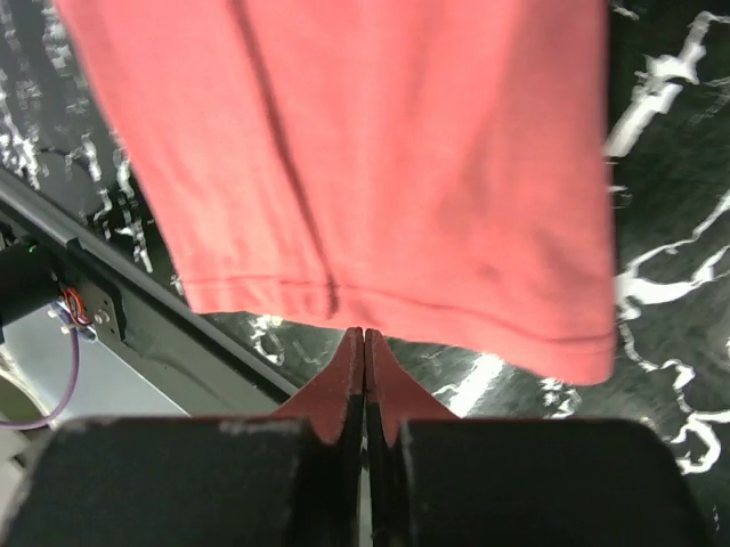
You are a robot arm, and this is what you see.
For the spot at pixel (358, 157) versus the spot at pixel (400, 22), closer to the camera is the spot at pixel (400, 22).
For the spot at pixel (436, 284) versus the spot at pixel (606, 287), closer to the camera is the spot at pixel (606, 287).
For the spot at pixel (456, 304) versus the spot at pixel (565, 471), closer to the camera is the spot at pixel (565, 471).
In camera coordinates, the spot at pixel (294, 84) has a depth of 18.6 centimetres.
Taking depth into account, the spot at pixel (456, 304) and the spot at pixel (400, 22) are 11.3 centimetres apart.
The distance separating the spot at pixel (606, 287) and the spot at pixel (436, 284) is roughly 6.8 centimetres.
